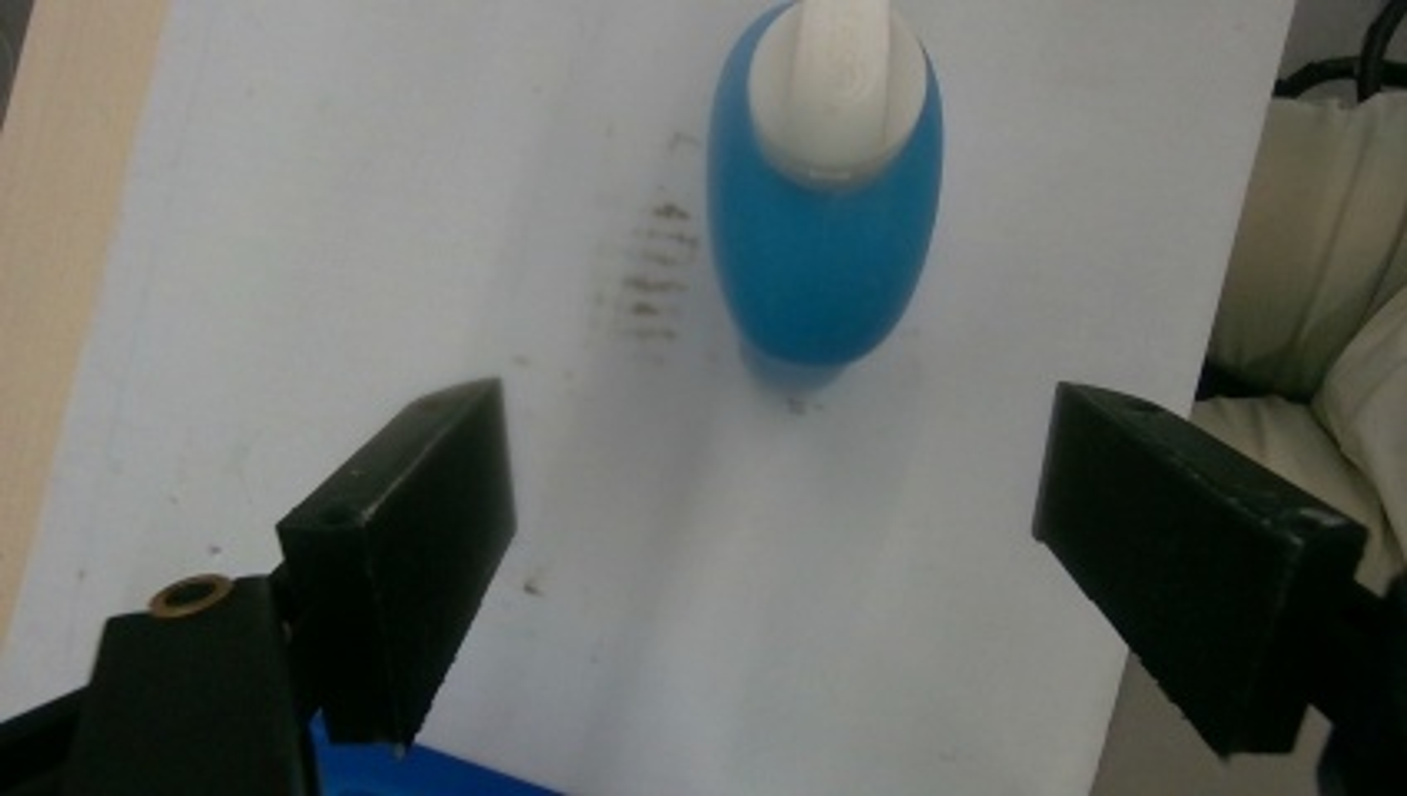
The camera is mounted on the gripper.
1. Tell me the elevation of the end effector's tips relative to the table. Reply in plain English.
The drop is 8.1 inches.
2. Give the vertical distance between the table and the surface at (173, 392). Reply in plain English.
Its height is 0.0 inches.
